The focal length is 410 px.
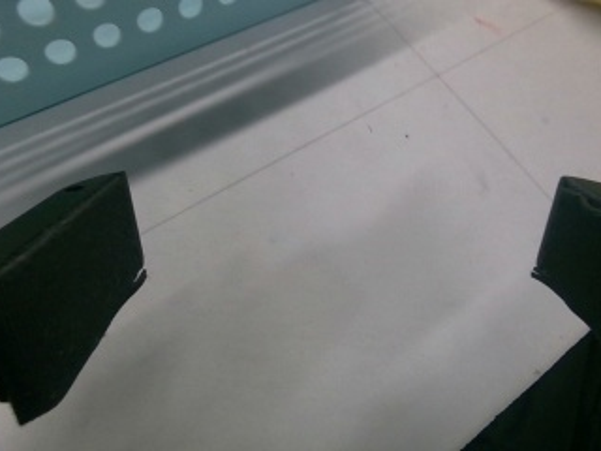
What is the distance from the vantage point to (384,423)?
119 mm

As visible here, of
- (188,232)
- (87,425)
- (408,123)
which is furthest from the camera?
(408,123)

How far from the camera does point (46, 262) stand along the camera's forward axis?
0.062 meters

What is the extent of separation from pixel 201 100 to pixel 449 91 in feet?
0.329

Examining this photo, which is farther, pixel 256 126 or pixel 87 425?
pixel 256 126

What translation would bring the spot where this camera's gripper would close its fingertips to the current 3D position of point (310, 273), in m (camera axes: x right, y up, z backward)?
(-0.004, -0.020, -0.027)

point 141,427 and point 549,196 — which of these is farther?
point 549,196

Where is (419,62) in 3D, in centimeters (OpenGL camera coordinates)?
(5.1, 6.9, -17.1)

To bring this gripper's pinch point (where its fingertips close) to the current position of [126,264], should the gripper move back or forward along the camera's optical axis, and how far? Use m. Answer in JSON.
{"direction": "back", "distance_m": 0.024}

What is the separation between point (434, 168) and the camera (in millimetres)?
153

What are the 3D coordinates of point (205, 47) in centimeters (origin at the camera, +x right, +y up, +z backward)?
(-3.8, 7.1, -16.4)

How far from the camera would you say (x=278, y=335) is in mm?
126

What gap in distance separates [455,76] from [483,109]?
19mm

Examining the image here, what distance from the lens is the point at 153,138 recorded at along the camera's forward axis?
148mm

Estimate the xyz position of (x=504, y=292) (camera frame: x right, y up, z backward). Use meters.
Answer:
(0.070, -0.023, -0.137)

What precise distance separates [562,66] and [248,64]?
0.139m

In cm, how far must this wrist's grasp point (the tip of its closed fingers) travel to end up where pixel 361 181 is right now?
4.5

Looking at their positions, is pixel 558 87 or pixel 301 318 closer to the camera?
pixel 301 318

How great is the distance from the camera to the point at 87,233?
0.071 meters

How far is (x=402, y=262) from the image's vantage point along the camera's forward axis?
0.138m

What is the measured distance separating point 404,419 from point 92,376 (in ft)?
0.300

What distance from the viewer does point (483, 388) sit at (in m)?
0.124

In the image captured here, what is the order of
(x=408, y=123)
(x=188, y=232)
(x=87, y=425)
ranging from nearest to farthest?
(x=87, y=425), (x=188, y=232), (x=408, y=123)

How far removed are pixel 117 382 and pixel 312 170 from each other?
9.2 cm

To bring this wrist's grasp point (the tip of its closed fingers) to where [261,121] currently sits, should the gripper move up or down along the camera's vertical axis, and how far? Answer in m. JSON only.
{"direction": "up", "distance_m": 0.035}

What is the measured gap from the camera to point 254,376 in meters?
0.121

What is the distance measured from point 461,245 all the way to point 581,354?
51mm
